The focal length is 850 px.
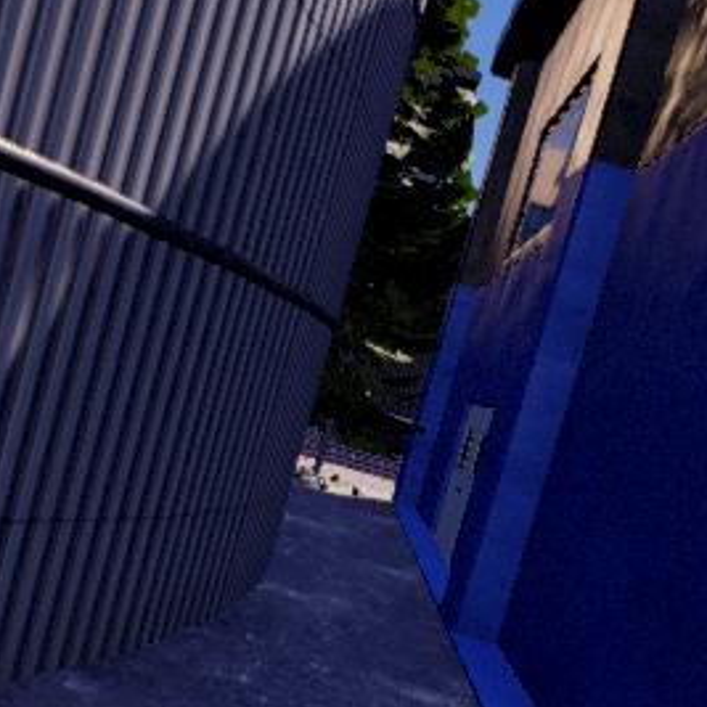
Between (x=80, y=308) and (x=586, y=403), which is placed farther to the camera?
(x=586, y=403)

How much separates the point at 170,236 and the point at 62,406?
1211 millimetres

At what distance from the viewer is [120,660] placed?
5539mm

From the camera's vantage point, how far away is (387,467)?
78.2 ft

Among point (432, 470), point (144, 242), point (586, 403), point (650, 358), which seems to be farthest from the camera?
point (432, 470)

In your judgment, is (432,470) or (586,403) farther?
(432,470)

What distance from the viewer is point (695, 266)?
20.7 feet

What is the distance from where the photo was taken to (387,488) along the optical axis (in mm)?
20993

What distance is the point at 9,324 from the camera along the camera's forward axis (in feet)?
14.3

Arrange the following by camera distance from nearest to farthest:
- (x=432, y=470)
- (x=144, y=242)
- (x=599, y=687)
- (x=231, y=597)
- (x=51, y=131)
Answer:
1. (x=51, y=131)
2. (x=144, y=242)
3. (x=599, y=687)
4. (x=231, y=597)
5. (x=432, y=470)

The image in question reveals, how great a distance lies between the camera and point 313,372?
27.6 feet

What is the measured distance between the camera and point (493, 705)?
652 centimetres

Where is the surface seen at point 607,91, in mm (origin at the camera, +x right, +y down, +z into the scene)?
(2575, -2567, 8862)

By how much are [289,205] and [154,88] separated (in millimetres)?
1756

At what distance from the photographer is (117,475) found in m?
5.27

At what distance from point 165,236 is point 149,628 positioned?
280 centimetres

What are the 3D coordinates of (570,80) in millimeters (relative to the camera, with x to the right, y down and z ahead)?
(3638, -4415, 14680)

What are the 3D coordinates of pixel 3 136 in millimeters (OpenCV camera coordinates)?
(-1646, -989, 4203)

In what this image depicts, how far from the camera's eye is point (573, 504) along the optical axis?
24.3ft

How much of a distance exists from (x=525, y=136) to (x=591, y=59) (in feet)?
17.1

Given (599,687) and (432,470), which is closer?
(599,687)

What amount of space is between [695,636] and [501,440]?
4394mm

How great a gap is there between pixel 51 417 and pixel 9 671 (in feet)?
5.02
